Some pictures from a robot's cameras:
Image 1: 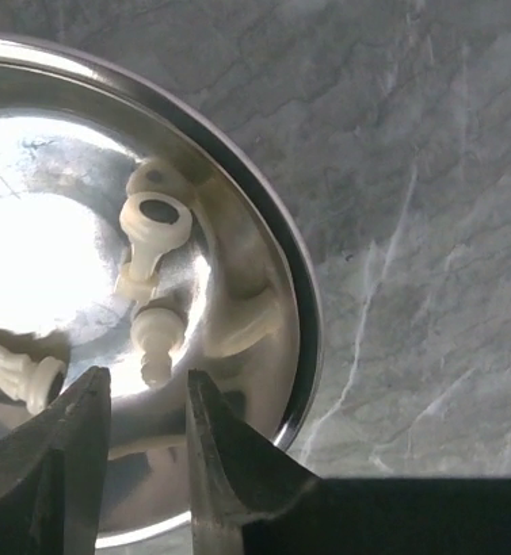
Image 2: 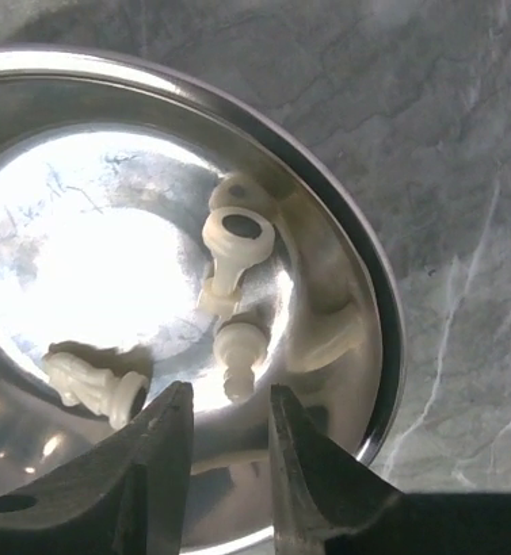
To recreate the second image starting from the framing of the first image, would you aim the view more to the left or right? Left
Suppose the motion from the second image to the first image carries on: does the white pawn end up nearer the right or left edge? Left
